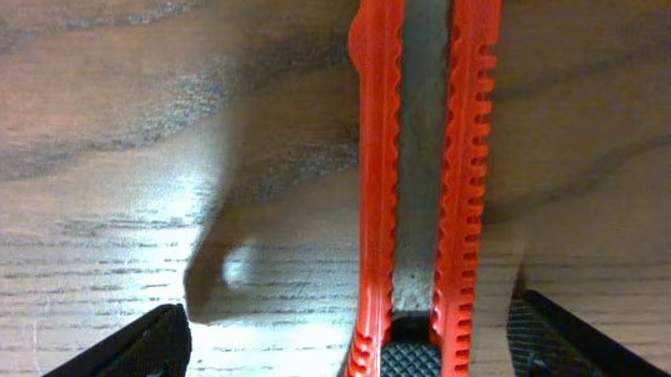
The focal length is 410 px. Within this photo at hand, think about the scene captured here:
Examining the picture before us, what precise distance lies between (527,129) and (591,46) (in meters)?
0.019

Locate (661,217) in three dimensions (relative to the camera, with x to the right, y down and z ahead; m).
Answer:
(0.072, 0.006, 0.087)

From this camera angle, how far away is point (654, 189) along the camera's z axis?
0.280 ft

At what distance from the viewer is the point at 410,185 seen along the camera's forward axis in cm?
8.6

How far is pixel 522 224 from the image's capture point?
0.295ft

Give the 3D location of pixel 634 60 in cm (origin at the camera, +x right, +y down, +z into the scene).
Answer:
(5.8, -2.5, 7.7)

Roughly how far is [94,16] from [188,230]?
0.162 ft

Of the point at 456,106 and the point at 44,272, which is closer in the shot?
the point at 456,106

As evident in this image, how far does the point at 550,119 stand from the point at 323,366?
81 millimetres

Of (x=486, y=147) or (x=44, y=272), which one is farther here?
(x=44, y=272)

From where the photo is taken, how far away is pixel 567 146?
0.084 metres

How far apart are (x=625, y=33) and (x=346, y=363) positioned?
0.318 ft

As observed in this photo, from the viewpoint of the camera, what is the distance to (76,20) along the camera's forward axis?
0.084 m

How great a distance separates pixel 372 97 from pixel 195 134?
0.132 feet

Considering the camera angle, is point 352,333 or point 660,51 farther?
point 352,333

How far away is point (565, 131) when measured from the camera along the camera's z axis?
0.083 metres

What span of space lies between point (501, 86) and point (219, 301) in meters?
0.083

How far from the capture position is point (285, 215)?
94mm

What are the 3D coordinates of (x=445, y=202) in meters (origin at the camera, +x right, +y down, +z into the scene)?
(0.023, 0.003, 0.083)

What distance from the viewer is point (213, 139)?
0.089 m

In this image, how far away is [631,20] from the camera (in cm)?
7.5
